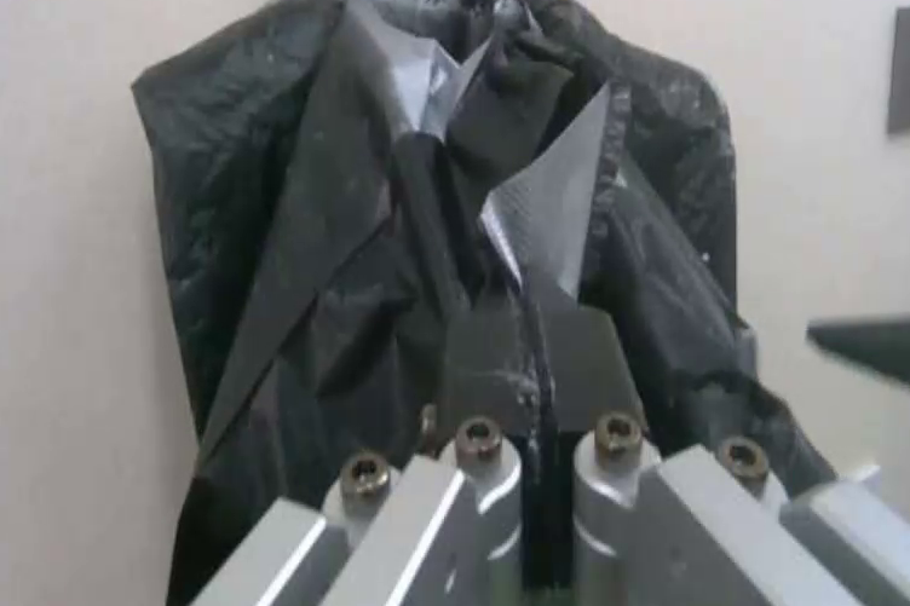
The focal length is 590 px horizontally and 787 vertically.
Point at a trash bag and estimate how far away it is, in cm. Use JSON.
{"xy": [419, 138], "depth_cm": 20.3}
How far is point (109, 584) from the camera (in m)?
0.30
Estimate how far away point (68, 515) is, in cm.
28.4
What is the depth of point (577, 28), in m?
0.28
